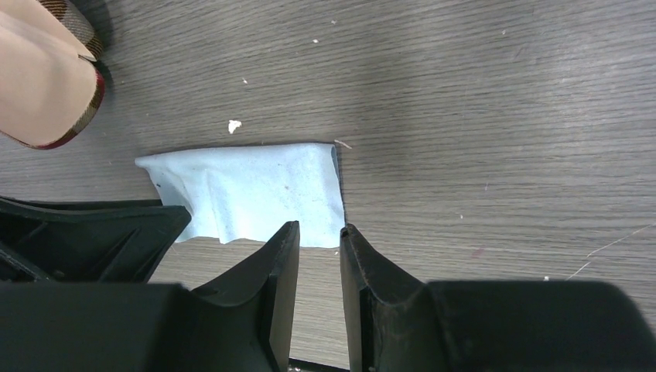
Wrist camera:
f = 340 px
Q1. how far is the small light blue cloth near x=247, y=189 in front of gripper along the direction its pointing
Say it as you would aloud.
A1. Five centimetres

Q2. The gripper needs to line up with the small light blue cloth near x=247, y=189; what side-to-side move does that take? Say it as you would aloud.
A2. Left by four centimetres

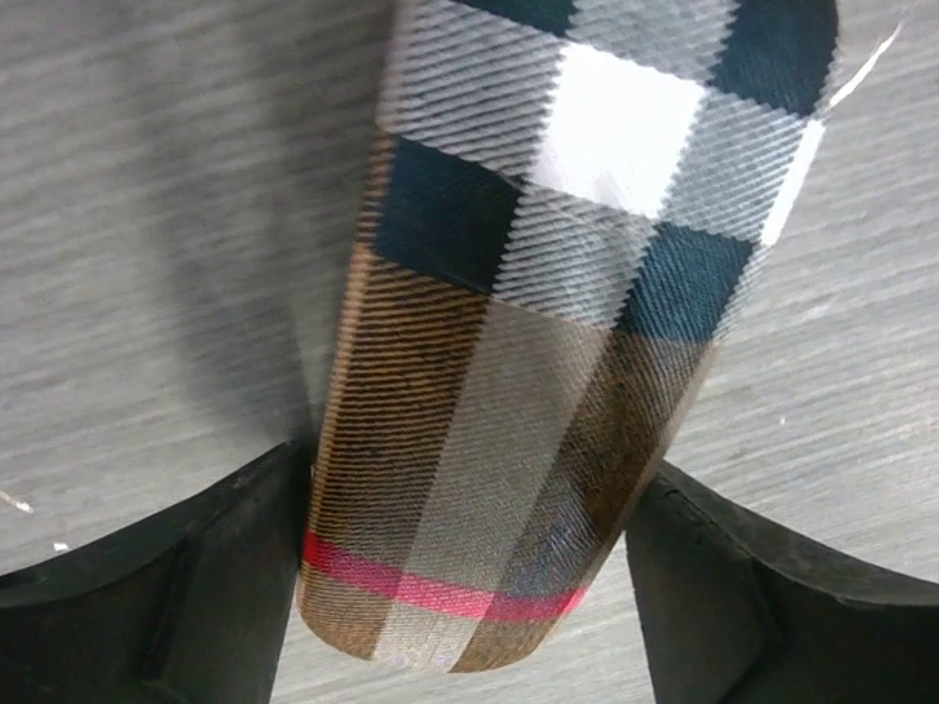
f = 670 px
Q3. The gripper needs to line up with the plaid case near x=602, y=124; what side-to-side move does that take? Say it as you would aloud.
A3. Right by two centimetres

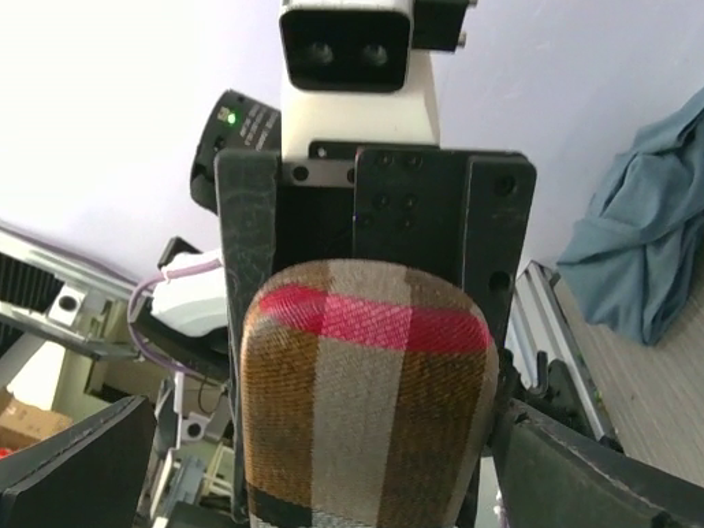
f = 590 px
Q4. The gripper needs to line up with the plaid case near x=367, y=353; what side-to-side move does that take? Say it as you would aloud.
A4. Right by one centimetre

